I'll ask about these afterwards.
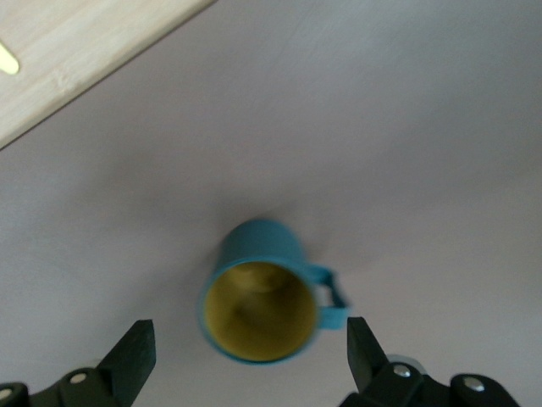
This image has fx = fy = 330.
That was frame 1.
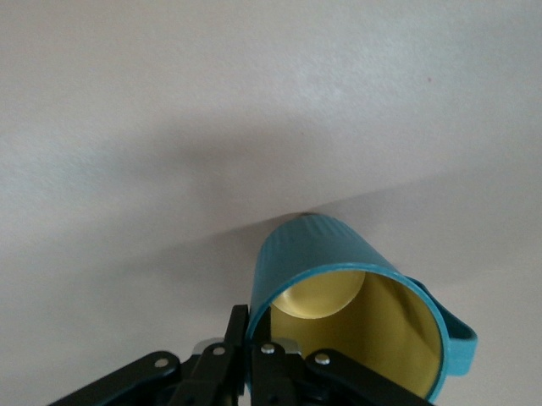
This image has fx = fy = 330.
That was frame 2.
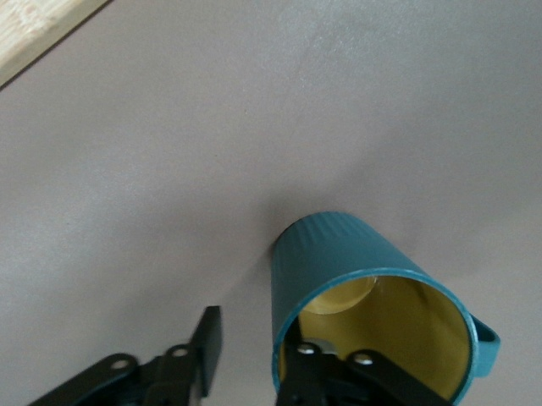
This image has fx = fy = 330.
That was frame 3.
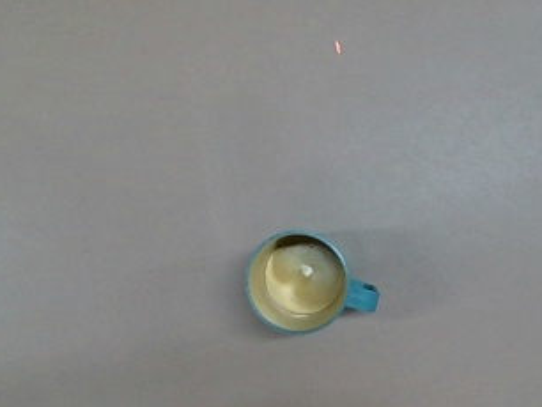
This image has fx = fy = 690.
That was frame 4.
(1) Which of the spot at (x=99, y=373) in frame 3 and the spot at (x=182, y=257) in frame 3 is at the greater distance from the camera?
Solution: The spot at (x=182, y=257) in frame 3 is the more distant one.
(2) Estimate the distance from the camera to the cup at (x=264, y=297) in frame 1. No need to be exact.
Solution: The depth is 29 cm.
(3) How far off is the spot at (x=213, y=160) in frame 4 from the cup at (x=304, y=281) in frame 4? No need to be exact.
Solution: Just about 14 cm.
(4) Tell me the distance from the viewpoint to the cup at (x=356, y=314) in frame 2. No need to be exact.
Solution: 21 cm or so.
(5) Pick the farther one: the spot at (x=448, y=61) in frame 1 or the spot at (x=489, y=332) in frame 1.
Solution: I'd go with the spot at (x=489, y=332) in frame 1.
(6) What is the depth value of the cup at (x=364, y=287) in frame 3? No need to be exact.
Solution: Depth: 21 cm.
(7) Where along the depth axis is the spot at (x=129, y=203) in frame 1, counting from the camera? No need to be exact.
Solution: The spot at (x=129, y=203) in frame 1 sits about 28 cm away.
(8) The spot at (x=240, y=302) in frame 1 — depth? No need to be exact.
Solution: Its depth is about 29 cm.
